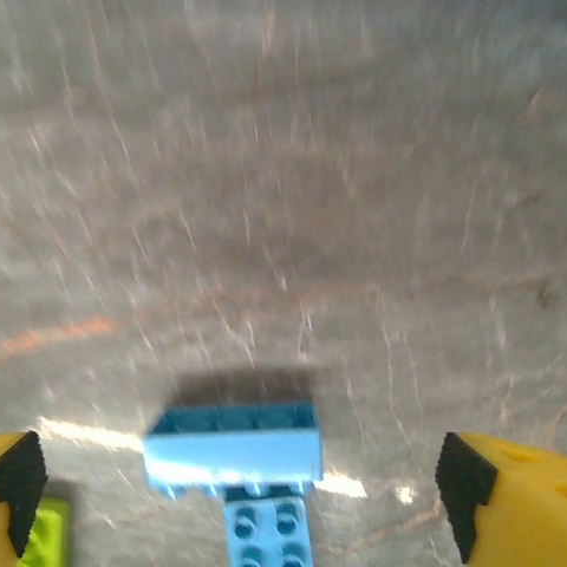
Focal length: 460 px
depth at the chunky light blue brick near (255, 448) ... 162 millimetres
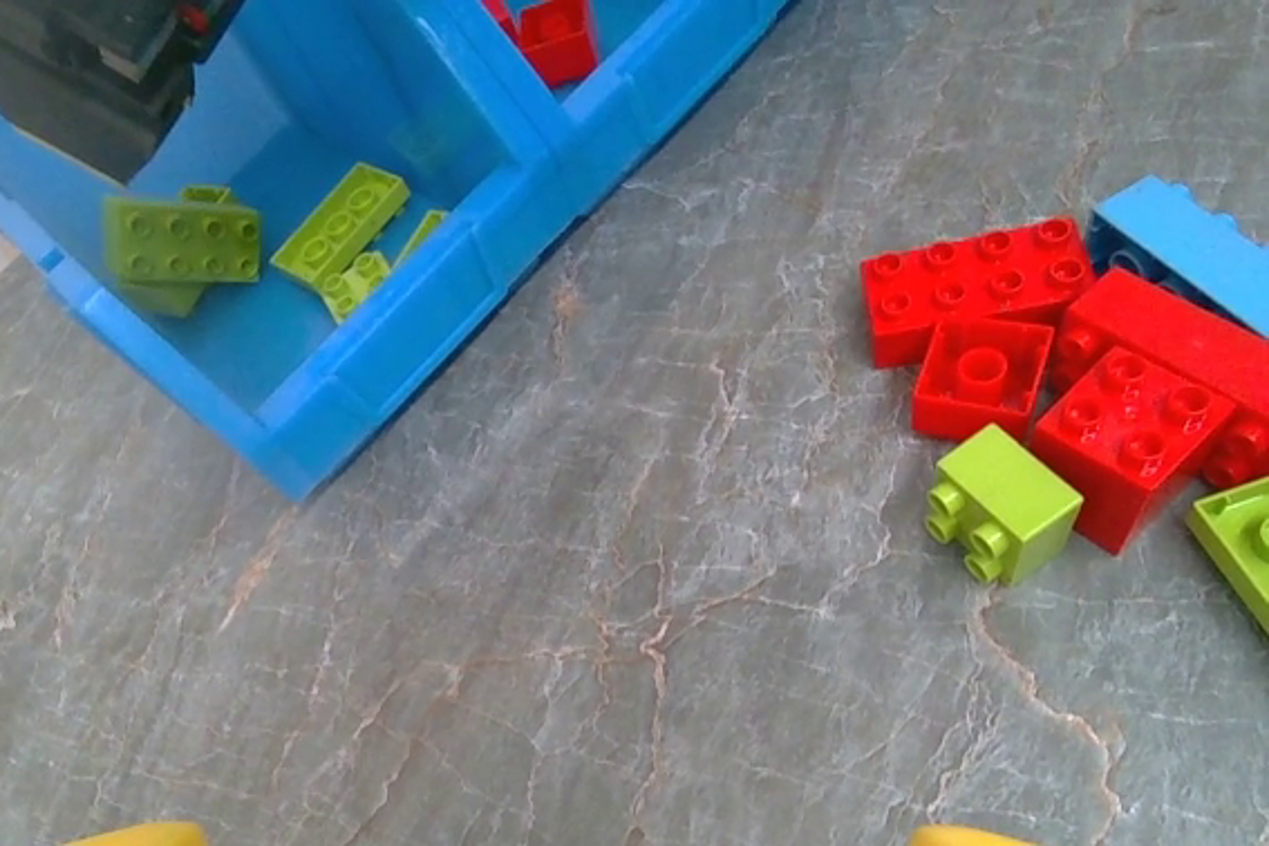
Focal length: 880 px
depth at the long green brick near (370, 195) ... 395 millimetres
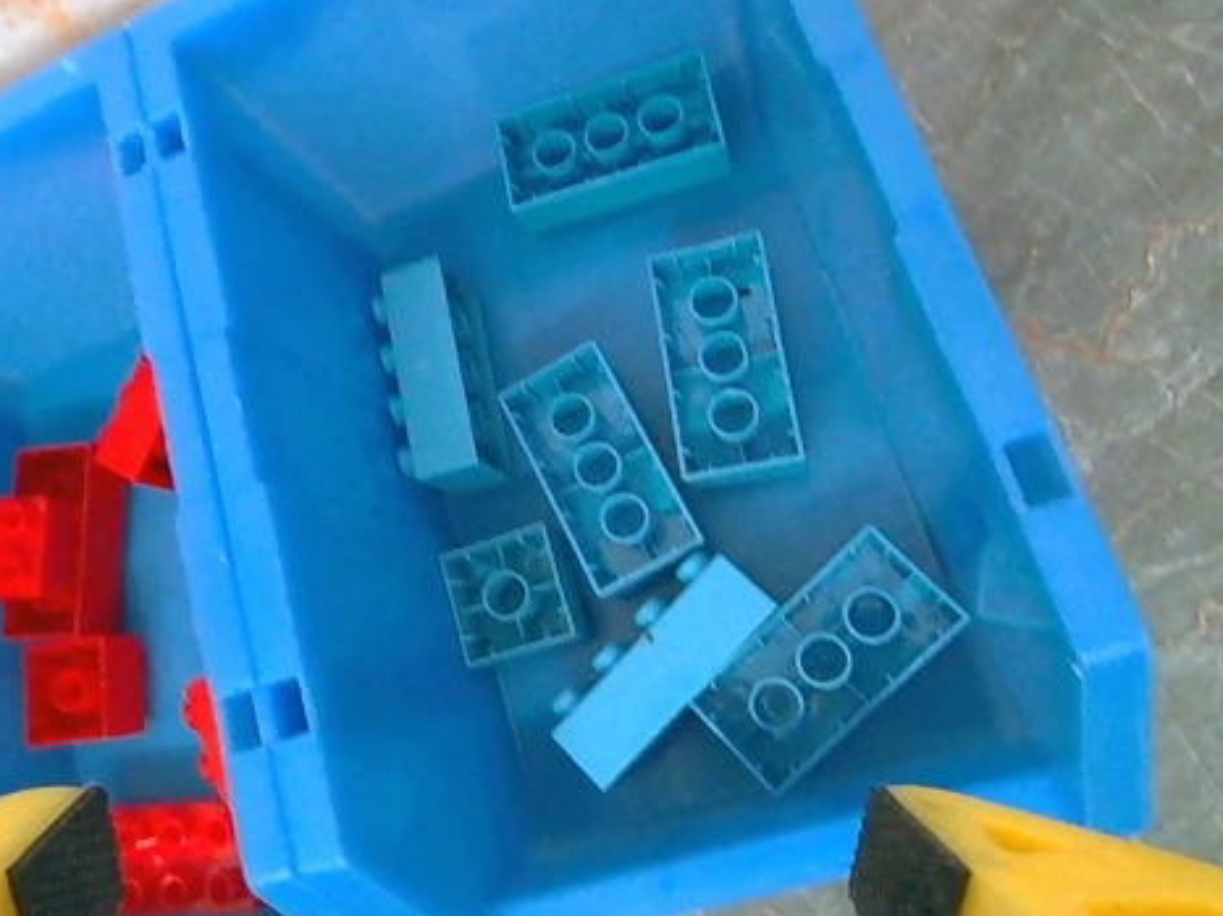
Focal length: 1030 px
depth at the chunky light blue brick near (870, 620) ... 249 millimetres
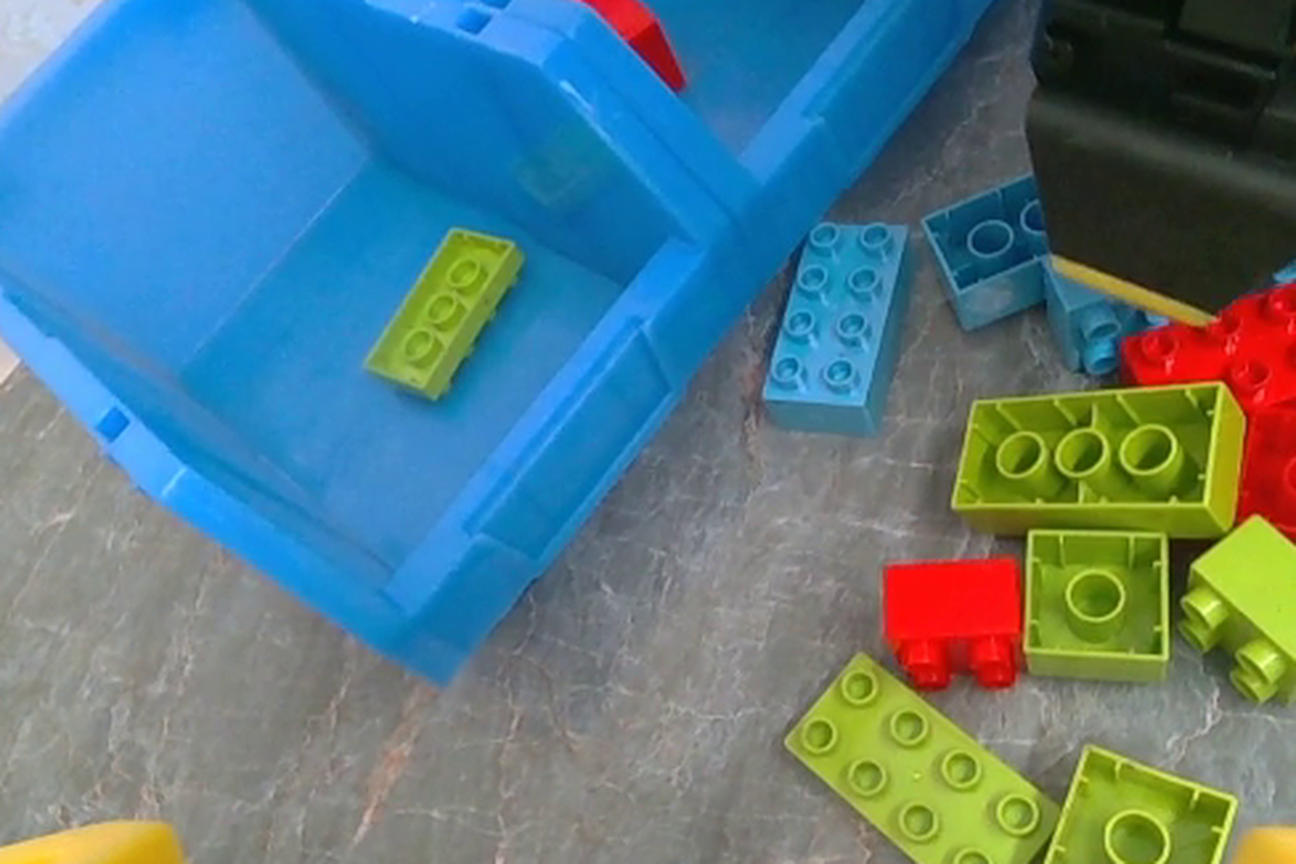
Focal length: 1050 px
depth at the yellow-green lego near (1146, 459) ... 257 millimetres
